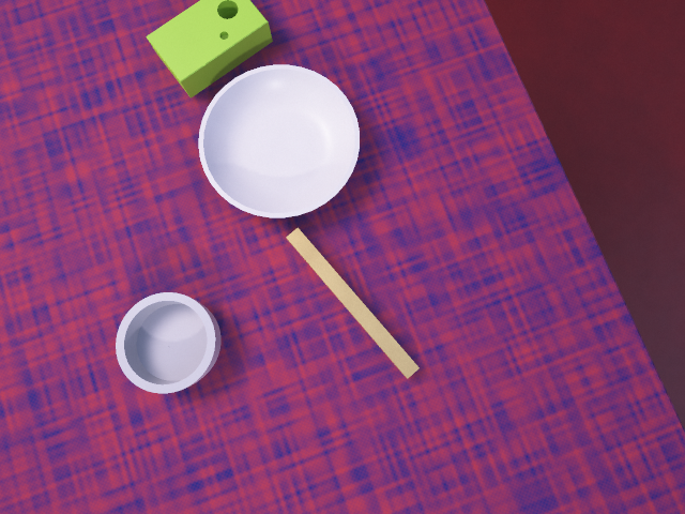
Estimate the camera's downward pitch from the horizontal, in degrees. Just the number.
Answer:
81
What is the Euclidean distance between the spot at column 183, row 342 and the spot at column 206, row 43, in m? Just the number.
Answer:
0.187
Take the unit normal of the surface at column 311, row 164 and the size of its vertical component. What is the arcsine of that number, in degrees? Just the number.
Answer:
90
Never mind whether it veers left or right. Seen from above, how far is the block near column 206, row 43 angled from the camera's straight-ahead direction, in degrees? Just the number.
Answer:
54
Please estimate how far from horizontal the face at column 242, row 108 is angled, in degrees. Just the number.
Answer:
37
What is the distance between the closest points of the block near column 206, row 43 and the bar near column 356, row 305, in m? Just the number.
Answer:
0.116
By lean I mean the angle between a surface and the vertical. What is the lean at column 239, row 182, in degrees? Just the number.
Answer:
55
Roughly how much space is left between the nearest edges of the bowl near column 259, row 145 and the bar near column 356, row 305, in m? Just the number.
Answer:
0.010
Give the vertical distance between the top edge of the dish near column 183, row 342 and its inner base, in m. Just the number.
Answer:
0.015
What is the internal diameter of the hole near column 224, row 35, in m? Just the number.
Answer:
0.006
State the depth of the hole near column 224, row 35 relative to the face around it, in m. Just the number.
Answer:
0.003
